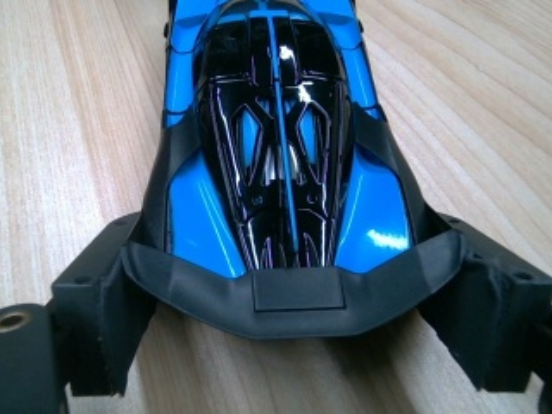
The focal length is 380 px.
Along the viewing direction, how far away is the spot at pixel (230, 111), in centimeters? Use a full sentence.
The camera sees the spot at pixel (230, 111) at a depth of 8.7 centimeters.

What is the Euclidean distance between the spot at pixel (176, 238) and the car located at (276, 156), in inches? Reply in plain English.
Straight-line distance, the spot at pixel (176, 238) to the car located at (276, 156): 1.1 inches.

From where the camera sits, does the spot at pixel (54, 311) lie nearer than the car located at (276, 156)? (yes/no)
yes

